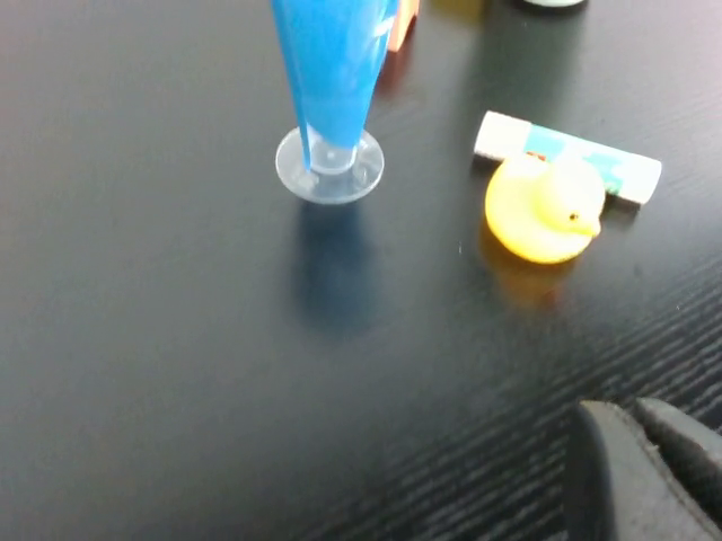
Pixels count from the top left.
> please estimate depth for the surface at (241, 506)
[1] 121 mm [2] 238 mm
[2]
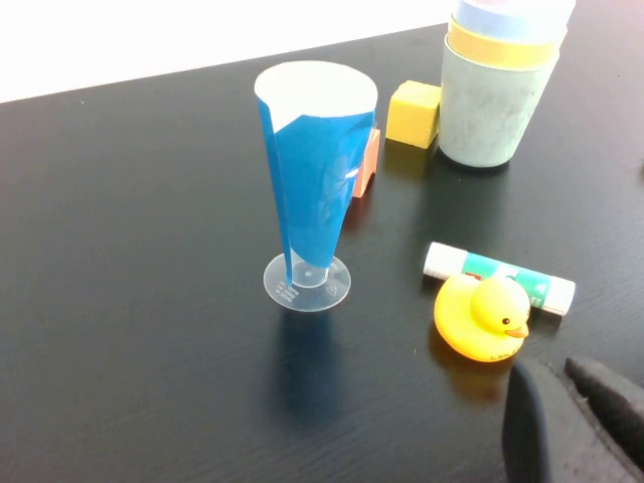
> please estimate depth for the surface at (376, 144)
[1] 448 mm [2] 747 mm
[1]
